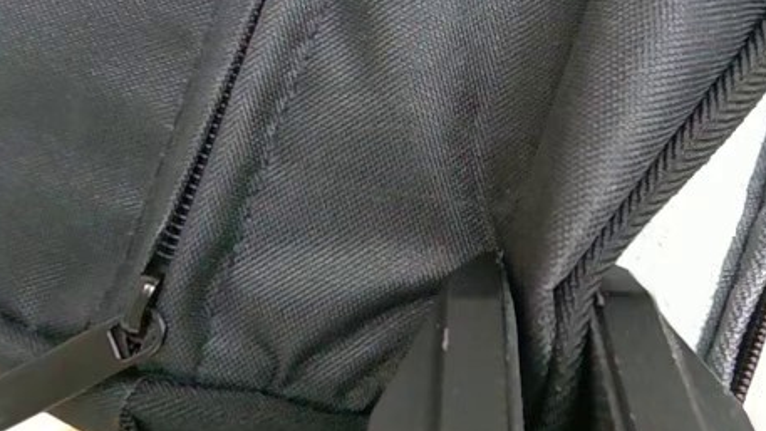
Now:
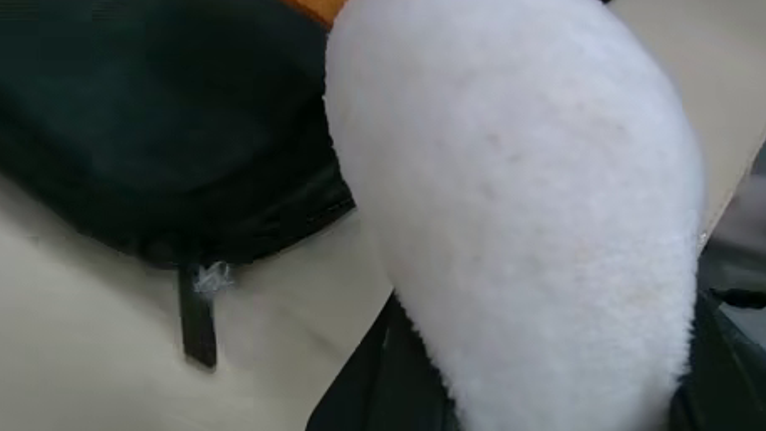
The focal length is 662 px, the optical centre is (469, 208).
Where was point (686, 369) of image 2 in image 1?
on the gripper
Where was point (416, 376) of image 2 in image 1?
on the gripper
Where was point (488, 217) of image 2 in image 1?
out of view
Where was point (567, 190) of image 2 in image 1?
out of view
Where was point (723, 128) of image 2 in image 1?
out of view
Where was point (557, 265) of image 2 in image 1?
out of view
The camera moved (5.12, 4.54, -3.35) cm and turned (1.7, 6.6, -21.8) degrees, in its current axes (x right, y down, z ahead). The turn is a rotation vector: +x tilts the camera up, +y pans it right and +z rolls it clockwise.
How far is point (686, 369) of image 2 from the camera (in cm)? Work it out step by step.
In image 1: it moves with the camera, so can't triangulate
Depth by eye ~ 6.2 cm
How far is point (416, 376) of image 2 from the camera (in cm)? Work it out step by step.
In image 1: it moves with the camera, so can't triangulate
Depth by eye ~ 6.2 cm
